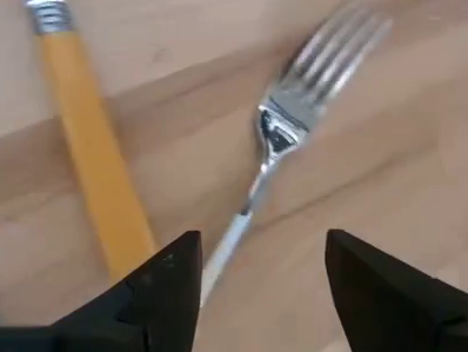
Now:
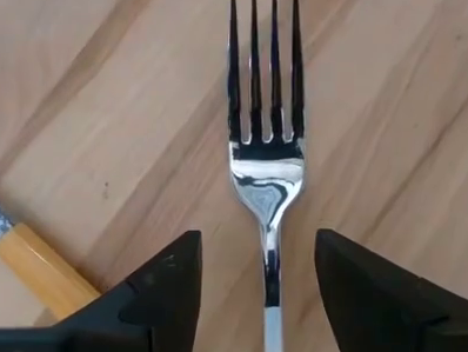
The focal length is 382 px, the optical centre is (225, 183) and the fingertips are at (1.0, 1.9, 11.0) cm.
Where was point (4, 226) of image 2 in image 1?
[60, 24]
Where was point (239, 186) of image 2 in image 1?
[260, 118]
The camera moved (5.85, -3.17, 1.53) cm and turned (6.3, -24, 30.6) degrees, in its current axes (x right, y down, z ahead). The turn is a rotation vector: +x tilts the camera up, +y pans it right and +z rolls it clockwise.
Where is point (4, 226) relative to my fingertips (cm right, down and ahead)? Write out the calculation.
Match in image 1: (60, 24)
Lens distortion: small
With the camera's turn undone = (60, 24) rotated by (-6.3, 24, -30.6) degrees = (186, 136)
Disparity in x = 186 - 4 = 182 px
Pixels from centre = 186 - 225 = -39 px
Depth = (focal length * move right - pixels from centre * move ahead) / disparity = (382 * 5.85 - (-39) * 1.53) / 182 = (2234.7 - (-59.67)) / 182 = 2294.37 / 182 = 12.6 cm
Right of the camera = (x - centre x) * depth / focal length = (4 - 225) * 12.6 / 382 = -7.3 cm
Down from the camera = (y - centre y) * depth / focal length = (226 - 183) * 12.6 / 382 = 1.4 cm
From the fingertips = (right, down, depth) - fingertips = (-7.3, 1.4, 12.6) - (1.0, 1.9, 11.0) = (-8.3, -0.5, 1.6) cm
Between the fingers? no
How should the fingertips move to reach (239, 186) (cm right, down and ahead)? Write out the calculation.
Match in image 1: (260, 118)
Lens distortion: small
With the camera's turn undone = (260, 118) rotated by (-6.3, 24, -30.6) degrees = (395, 100)
Disparity in x = 395 - 239 = 156 px
Pixels from centre = 395 - 225 = 170 px
Depth = (focal length * move right - pixels from centre * move ahead) / disparity = (382 * 5.85 - 170 * 1.53) / 156 = (2234.7 - 260.1) / 156 = 1974.6 / 156 = 12.7 cm
Right of the camera = (x - centre x) * depth / focal length = (239 - 225) * 12.7 / 382 = 0.5 cm
Down from the camera = (y - centre y) * depth / focal length = (186 - 183) * 12.7 / 382 = 0.1 cm
From the fingertips = (right, down, depth) - fingertips = (0.5, 0.1, 12.7) - (1.0, 1.9, 11.0) = (-0.5, -1.8, 1.7) cm
Between the fingers? no
